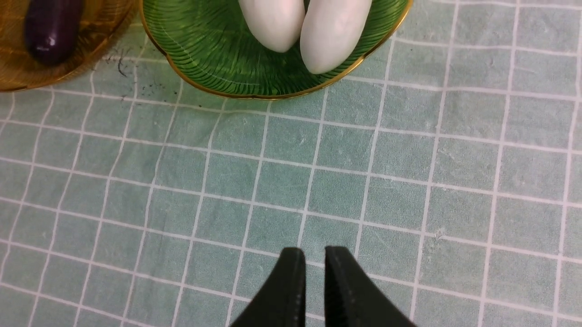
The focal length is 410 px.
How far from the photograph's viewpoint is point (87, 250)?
390 millimetres

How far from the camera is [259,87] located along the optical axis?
0.361 m

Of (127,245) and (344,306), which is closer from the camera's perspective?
(344,306)

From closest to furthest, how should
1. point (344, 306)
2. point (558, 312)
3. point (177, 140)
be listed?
point (344, 306), point (558, 312), point (177, 140)

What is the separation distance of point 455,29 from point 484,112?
7.8 cm

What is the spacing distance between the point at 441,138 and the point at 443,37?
0.294ft

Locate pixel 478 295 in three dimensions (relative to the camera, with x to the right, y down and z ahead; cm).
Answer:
(13.2, 9.3, 30.7)

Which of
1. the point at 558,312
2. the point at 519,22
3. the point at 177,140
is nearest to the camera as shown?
the point at 558,312

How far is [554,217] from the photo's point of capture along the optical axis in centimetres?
30.6

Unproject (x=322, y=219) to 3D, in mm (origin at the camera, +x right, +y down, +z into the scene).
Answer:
(19, 41, 345)

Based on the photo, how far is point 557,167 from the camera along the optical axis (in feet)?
1.023

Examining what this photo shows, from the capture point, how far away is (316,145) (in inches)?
14.19

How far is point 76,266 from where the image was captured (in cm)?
38.9

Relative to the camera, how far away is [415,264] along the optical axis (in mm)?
321

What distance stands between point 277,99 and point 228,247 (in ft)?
0.441

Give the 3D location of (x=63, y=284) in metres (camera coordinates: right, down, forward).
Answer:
(-0.221, 0.107, 0.389)

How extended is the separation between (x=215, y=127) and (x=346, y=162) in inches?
4.95

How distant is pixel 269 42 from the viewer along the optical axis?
1.186ft

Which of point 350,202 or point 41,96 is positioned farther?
point 41,96

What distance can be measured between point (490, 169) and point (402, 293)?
118mm

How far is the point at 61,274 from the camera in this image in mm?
391

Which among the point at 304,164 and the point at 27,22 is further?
the point at 27,22

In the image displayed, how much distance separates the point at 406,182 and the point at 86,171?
11.99 inches
